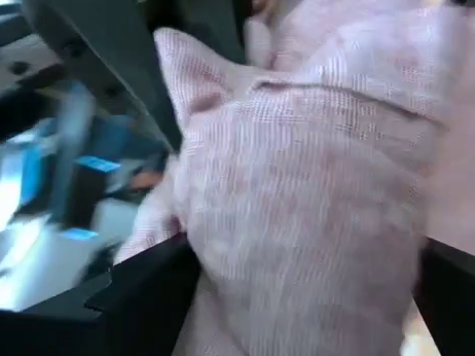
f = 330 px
how far from the pink shirt at (248, 256) are the gripper tips right now -> ~3.6 cm
